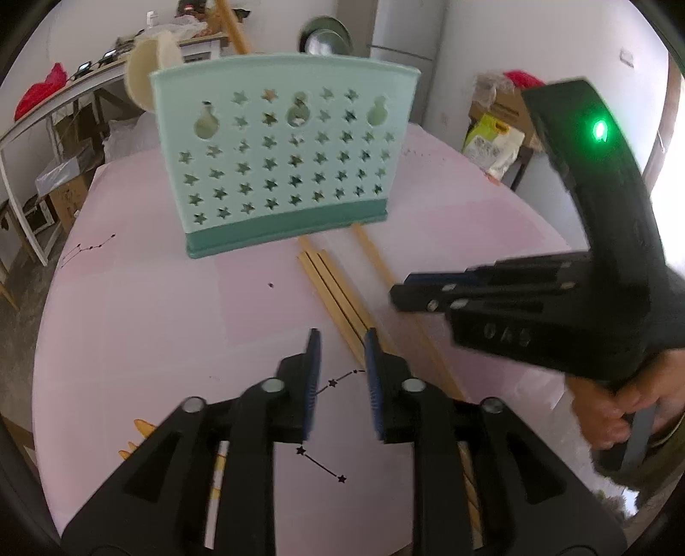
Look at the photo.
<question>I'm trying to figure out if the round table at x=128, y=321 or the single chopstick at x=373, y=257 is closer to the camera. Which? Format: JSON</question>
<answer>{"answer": "round table"}</answer>
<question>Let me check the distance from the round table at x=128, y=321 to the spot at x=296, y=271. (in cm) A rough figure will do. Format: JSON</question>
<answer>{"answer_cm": 13}</answer>
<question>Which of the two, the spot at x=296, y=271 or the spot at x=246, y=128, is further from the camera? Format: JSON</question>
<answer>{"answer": "spot at x=296, y=271"}</answer>
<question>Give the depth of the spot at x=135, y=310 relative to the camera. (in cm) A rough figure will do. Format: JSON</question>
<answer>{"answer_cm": 14}</answer>
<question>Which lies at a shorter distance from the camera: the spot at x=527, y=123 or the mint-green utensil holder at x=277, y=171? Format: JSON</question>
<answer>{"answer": "mint-green utensil holder at x=277, y=171"}</answer>
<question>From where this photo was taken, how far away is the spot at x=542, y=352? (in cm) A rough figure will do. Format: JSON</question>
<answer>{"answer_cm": 7}</answer>
